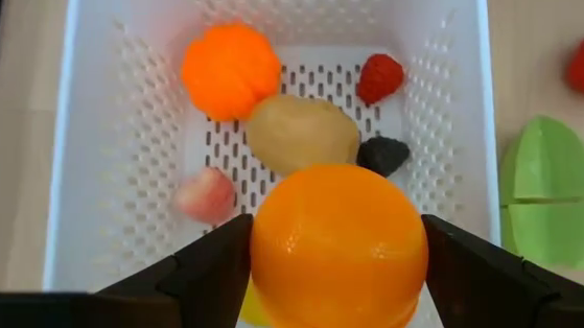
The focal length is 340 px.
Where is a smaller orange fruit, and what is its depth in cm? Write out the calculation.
Location: (232, 69)
Endpoints: (193, 101), (266, 39)
Span in the image = √((266 − 193)² + (101 − 39)²) = 96 px
Actual span ≈ 5.0 cm
Distance = focal length × actual span / span in the image = 340 × 5.0 / 96 = 17.7 cm
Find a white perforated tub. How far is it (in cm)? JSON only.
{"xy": [96, 136], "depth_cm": 13.6}
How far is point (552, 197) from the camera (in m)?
0.155
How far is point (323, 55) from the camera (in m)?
0.201
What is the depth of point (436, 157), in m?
0.154
